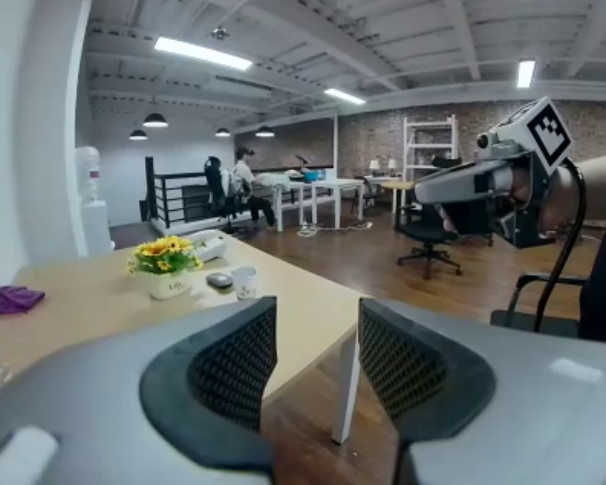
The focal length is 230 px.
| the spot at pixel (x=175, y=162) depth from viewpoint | 5.45 m |
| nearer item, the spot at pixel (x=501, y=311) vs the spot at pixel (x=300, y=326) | The spot at pixel (x=300, y=326) |
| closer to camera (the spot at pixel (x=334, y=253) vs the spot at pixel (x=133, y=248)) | The spot at pixel (x=133, y=248) |
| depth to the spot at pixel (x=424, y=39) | 2.26 m |
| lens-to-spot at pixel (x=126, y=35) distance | 1.86 m |
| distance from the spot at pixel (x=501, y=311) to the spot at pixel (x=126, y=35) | 4.61 m |
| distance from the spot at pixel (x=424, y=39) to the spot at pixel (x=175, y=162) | 6.16 m |
